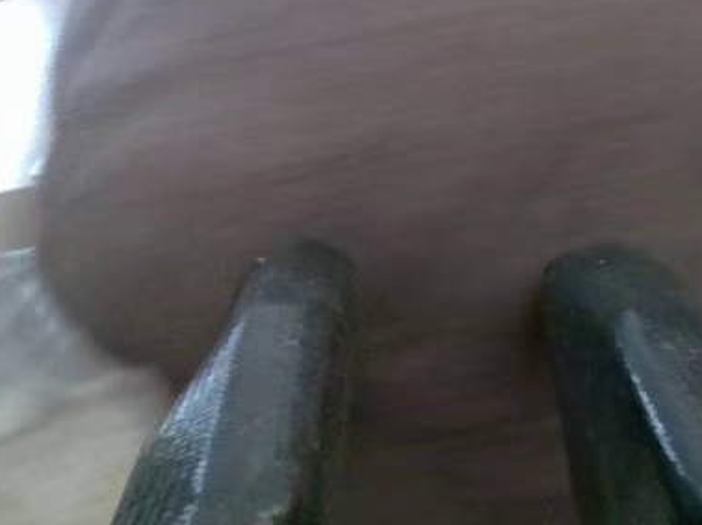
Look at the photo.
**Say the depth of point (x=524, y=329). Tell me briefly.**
Around 4.1 inches.

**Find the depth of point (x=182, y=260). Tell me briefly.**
Looks like 4.3 inches.

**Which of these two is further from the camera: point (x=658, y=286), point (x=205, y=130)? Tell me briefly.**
point (x=205, y=130)

